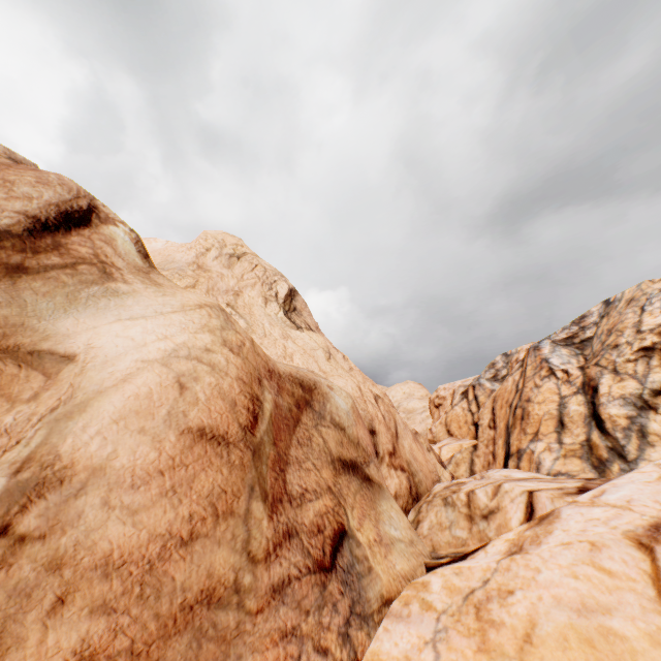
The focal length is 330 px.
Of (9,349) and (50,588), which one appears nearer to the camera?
(50,588)

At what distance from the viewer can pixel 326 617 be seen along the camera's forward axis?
482 centimetres

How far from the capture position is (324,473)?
679 cm

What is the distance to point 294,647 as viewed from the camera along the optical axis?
4.41 m

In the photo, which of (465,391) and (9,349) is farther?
(465,391)

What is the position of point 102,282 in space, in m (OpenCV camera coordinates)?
(-4.37, -0.92, 6.34)

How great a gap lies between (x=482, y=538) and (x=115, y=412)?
7462mm

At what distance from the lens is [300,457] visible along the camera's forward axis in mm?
6578

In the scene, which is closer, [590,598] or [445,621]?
[590,598]

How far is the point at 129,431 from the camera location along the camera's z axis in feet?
14.3

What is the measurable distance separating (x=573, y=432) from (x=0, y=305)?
67.7 feet

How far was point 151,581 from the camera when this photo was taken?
3820mm

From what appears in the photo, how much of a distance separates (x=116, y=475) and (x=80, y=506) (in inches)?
17.0

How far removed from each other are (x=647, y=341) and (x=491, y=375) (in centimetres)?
2152

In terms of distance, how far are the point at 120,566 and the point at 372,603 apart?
3977 millimetres

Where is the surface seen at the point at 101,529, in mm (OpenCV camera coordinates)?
(-2615, 2272, 3777)

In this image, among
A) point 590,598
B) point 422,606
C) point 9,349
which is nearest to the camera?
point 590,598

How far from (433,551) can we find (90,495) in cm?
728

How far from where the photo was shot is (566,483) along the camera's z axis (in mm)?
6977

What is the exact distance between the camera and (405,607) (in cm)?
550

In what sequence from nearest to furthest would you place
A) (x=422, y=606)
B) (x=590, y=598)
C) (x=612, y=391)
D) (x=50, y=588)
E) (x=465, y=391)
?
(x=50, y=588), (x=590, y=598), (x=422, y=606), (x=612, y=391), (x=465, y=391)

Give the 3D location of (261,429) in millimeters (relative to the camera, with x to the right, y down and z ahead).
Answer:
(-1124, 1615, 5410)

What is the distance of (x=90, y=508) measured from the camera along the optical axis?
3812mm
